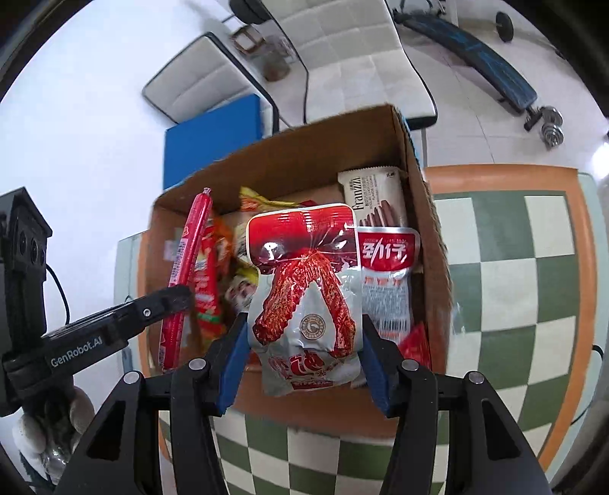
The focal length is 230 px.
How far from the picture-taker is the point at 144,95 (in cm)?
59.7

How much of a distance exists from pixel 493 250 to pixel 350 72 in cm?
77.9

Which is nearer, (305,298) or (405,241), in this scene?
(305,298)

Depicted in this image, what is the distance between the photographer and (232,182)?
0.264 m

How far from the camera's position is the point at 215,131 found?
697 millimetres

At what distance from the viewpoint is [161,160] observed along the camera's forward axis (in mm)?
743

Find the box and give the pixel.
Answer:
[429,229]

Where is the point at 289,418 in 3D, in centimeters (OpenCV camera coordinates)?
(-2.1, 21.9, 26.3)

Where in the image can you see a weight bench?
(471, 42)

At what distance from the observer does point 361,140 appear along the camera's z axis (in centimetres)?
19.0

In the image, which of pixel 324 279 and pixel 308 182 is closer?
pixel 324 279

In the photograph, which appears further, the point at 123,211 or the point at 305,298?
the point at 123,211

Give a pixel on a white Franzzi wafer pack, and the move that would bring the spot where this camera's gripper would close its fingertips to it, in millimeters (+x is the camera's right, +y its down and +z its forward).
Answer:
(372,198), offset (64, -92, 86)

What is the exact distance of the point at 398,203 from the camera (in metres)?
0.201

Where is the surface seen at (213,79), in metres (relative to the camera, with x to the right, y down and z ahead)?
(-0.324, -0.627, 0.608)

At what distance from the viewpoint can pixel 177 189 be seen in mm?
264

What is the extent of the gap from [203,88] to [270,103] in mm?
270

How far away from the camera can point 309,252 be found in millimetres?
118

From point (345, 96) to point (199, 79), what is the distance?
521 millimetres

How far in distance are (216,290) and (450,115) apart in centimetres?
123.1

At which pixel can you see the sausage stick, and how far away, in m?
[186,262], 0.162 m
